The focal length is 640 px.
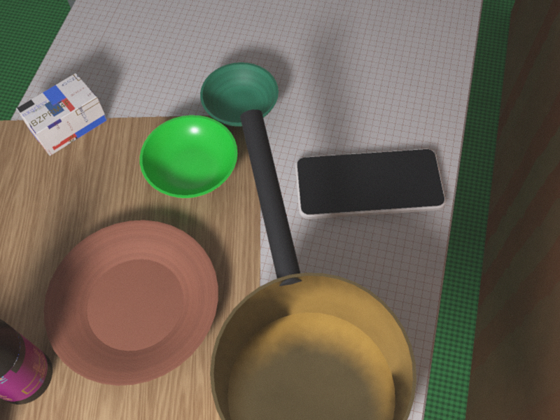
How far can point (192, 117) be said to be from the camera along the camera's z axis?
0.74 meters

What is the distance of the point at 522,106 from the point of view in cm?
153.2

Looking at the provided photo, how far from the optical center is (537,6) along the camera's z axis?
1.60 metres

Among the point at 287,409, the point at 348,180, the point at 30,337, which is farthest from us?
the point at 348,180

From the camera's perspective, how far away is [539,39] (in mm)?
1498

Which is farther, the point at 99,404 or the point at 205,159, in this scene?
the point at 205,159

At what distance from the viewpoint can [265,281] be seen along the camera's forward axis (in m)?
0.67

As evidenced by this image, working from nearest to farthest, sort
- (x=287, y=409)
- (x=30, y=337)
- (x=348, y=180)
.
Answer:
(x=287, y=409)
(x=30, y=337)
(x=348, y=180)

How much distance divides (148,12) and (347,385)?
54.9 cm

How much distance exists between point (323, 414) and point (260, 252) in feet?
0.59

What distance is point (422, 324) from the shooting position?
64.4cm

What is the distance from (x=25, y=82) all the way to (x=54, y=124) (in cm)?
135.8

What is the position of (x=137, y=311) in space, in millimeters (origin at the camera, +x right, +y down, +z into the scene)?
(-145, 104, 654)

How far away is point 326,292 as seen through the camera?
0.60m

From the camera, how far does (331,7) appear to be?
0.85 meters

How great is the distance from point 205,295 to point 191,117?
0.702 feet

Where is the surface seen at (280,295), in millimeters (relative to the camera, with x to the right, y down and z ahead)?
(0, 80, 597)

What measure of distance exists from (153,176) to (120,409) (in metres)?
0.25

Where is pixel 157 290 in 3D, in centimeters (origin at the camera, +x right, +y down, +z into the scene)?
(-12.6, 8.3, 66.4)

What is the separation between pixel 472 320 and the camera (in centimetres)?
155.3

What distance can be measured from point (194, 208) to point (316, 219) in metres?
0.14

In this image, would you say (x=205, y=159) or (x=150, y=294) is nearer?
(x=150, y=294)
